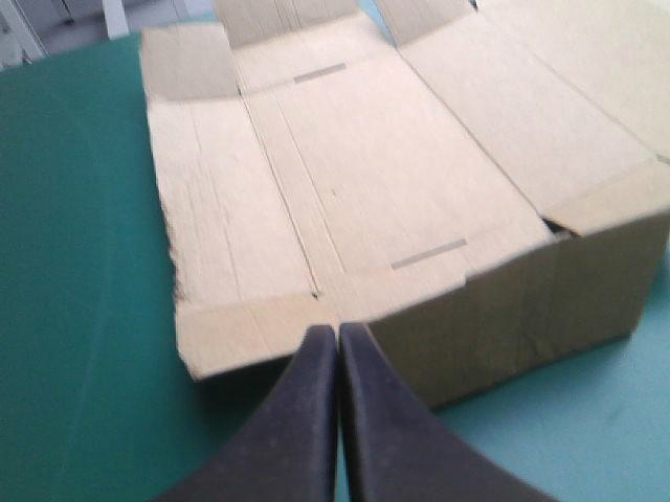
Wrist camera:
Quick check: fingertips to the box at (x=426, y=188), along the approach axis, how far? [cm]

29.9 centimeters

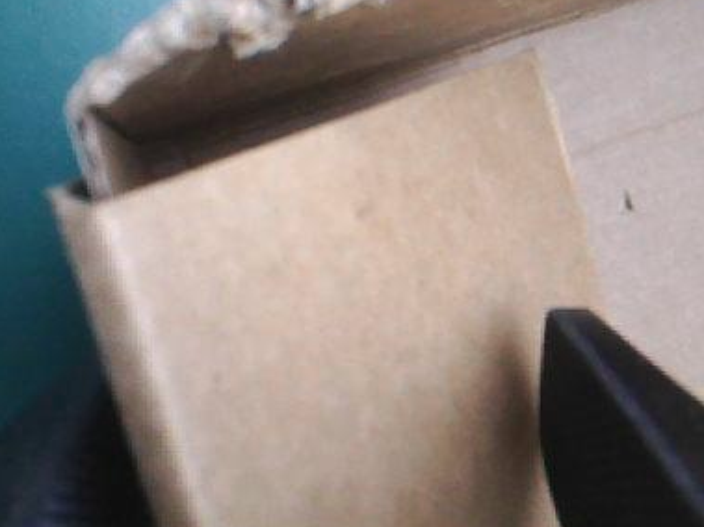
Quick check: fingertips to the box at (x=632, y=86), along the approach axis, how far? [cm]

7.4 centimeters

